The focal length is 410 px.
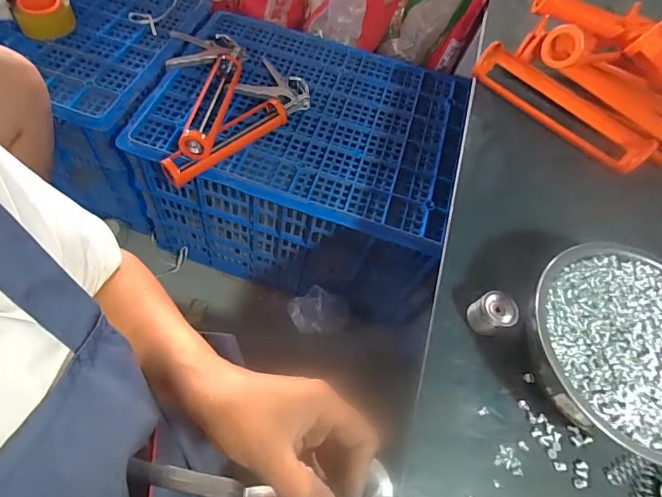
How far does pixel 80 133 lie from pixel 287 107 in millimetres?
405

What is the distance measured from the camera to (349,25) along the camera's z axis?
35.25 inches

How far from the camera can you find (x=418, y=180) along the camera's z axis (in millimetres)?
755

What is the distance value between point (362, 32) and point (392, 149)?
36.5 centimetres

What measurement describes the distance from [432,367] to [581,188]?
0.34 metres

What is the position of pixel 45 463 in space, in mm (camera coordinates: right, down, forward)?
(-158, 119, 216)

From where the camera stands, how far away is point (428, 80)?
89.5 cm

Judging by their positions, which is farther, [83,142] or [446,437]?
[83,142]

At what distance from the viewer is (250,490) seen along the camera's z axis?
256 millimetres

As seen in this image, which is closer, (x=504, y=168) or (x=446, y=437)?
(x=446, y=437)

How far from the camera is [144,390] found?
274 mm

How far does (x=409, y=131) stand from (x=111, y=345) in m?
0.69

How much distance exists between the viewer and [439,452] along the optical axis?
38.2 cm

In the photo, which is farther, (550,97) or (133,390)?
(550,97)

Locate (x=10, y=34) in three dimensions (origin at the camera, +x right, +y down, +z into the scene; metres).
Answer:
(-0.676, -0.452, 0.774)

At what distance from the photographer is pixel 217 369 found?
0.887ft

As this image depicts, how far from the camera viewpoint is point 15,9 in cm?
74.1

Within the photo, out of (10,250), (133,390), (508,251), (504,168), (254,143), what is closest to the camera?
(10,250)

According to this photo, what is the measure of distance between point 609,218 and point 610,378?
27.0 centimetres

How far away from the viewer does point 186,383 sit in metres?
0.26

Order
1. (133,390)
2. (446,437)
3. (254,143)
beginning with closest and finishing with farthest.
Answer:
(133,390), (446,437), (254,143)

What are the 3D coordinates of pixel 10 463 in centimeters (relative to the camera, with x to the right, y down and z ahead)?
(-17.1, 11.5, 20.7)

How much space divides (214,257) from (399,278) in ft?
1.51
